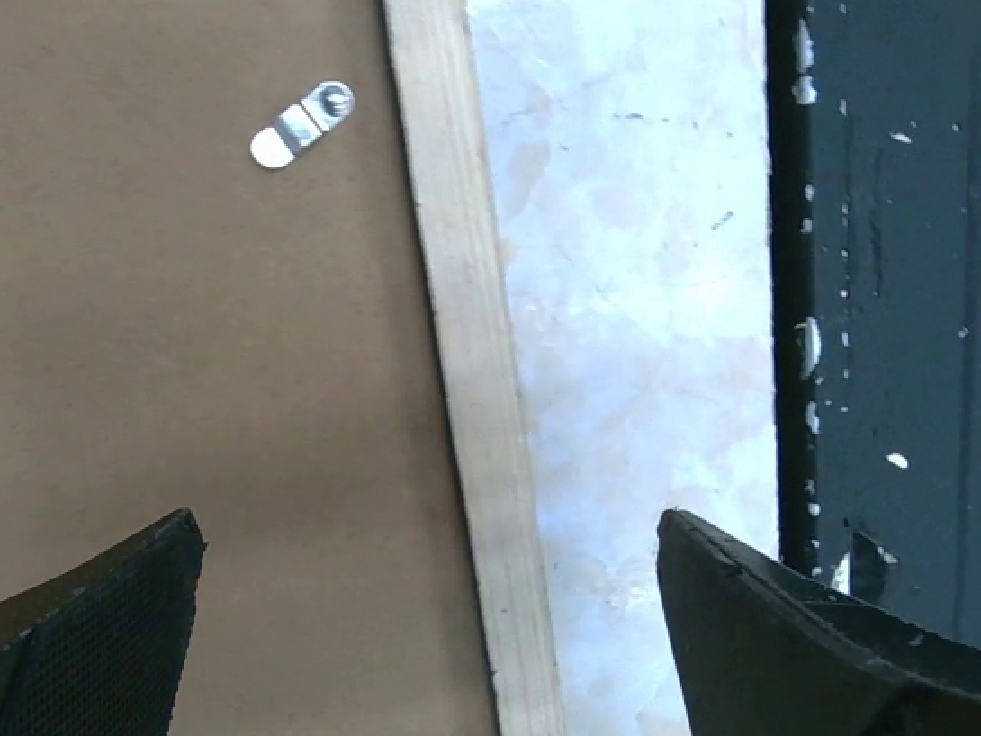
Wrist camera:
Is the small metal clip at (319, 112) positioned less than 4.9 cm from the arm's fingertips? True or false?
False
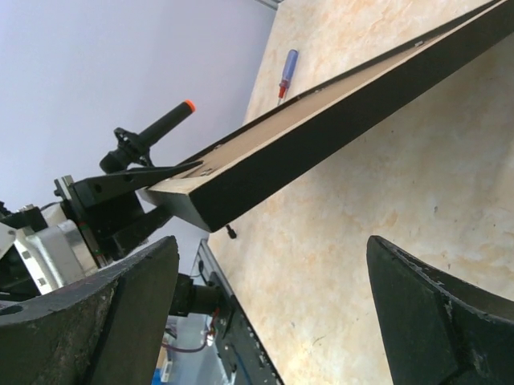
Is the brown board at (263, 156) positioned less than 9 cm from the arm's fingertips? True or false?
True
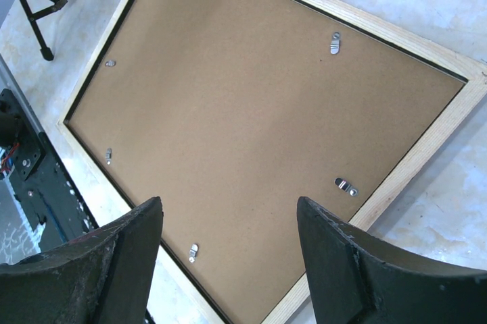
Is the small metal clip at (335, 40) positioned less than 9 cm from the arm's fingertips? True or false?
False
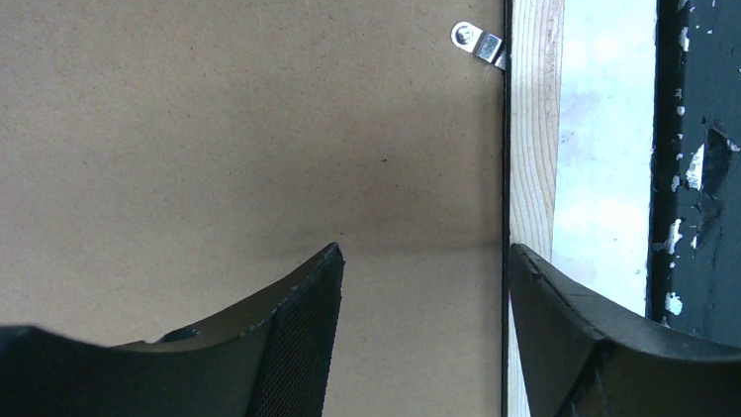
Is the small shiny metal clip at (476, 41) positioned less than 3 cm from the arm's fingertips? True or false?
False
